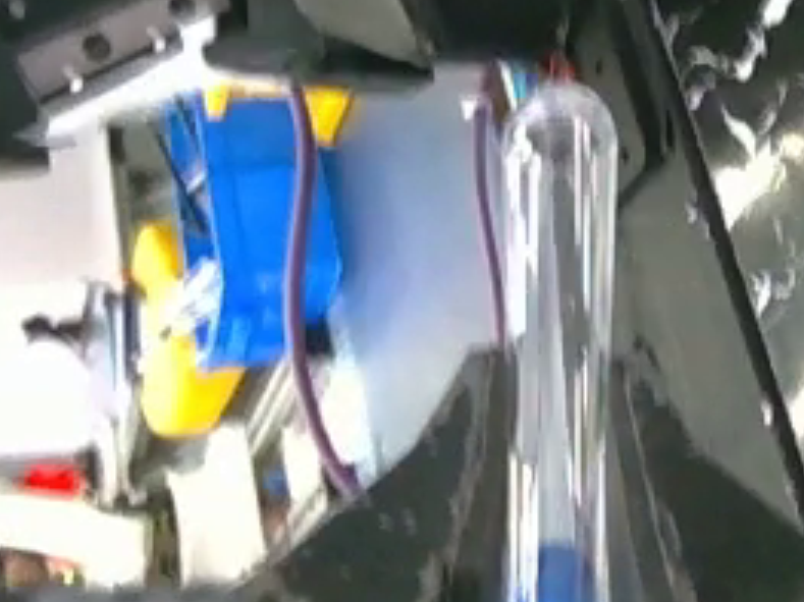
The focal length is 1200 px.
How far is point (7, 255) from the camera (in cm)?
221.7
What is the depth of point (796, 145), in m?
0.393
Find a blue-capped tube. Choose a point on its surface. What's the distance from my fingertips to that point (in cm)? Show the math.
Where the fingertips would meet: pixel (560, 365), depth ≈ 14.9 cm
Blue-capped tube: pixel (557, 142), depth ≈ 12.5 cm
Forward = object depth − fingertip depth = 12.5 − 14.9 = -2.4 cm
Right of the fingertips ≈ 0.0 cm
Down from the fingertips ≈ -2.6 cm
Total distance = √(forward² + right² + down²) = √((-2.4)² + 0.0² + (-2.6)²) = 3.5 cm
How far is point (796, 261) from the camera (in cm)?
39.6
